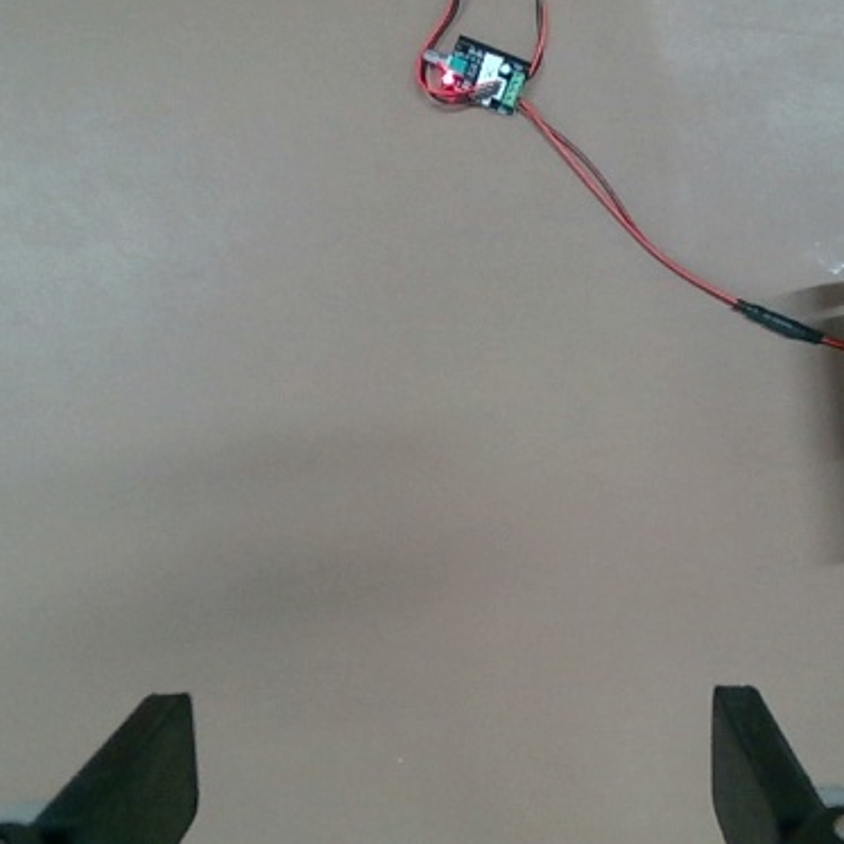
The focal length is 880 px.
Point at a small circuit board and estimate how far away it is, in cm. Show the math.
Position in the image: (474, 64)
Endpoints: (448, 60), (521, 90)
Span in pixels = √((521 - 448)² + (90 - 60)²) = 79 px
True span ≈ 4.9 cm
Depth = focal length × true span / span in pixels = 880 × 4.9 / 79 = 54.6 cm
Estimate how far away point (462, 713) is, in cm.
62.5
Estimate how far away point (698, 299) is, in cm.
57.2
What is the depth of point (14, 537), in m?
0.62
